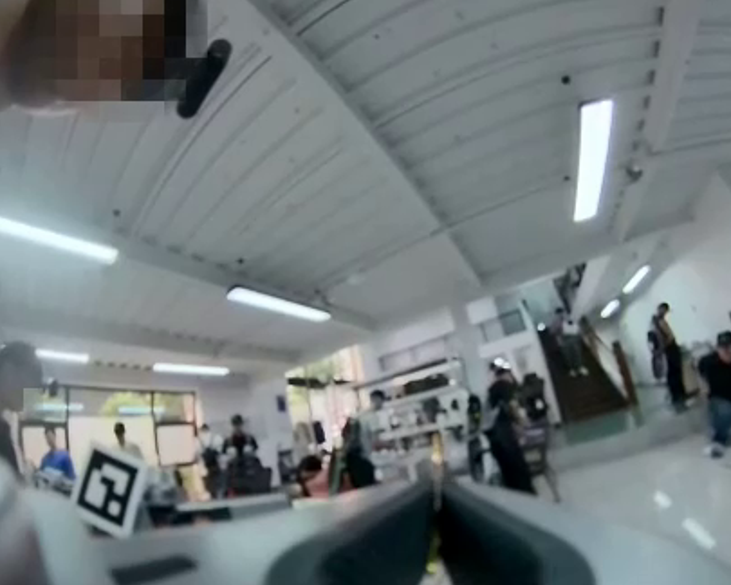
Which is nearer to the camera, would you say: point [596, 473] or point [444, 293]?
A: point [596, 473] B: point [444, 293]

A

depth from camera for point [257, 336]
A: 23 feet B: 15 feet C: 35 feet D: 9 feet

B

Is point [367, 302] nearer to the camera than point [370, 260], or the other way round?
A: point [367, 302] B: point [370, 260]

B

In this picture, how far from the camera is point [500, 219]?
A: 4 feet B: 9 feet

B

